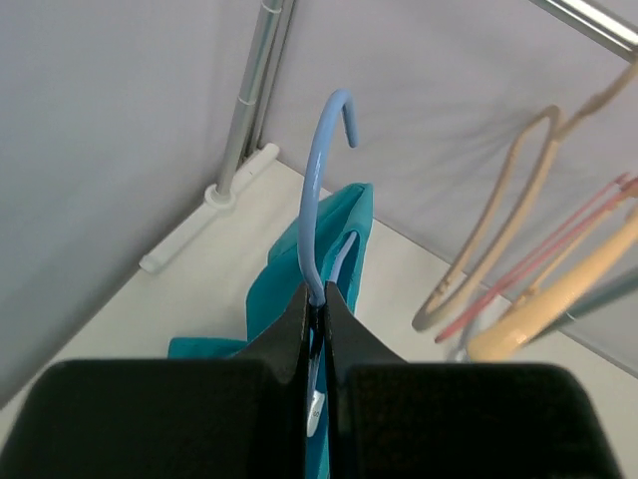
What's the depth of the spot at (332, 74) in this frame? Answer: Estimated at 65.3 cm.
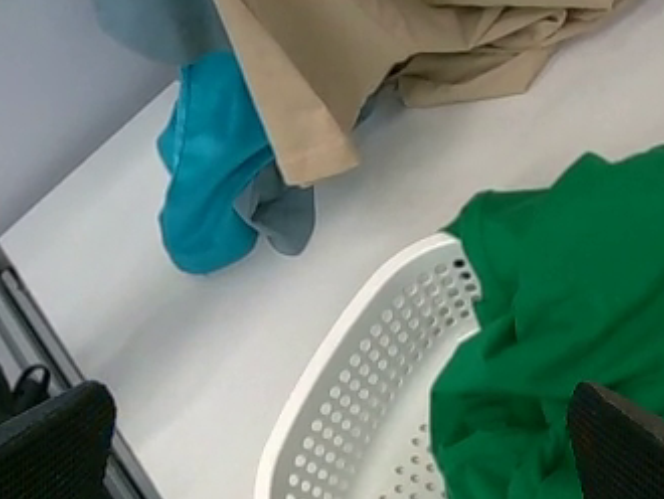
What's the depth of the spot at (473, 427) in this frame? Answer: Estimated at 44.3 cm.
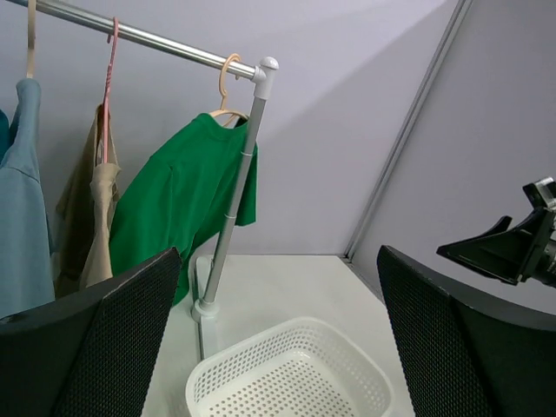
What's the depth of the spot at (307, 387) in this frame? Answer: Estimated at 65.8 cm.
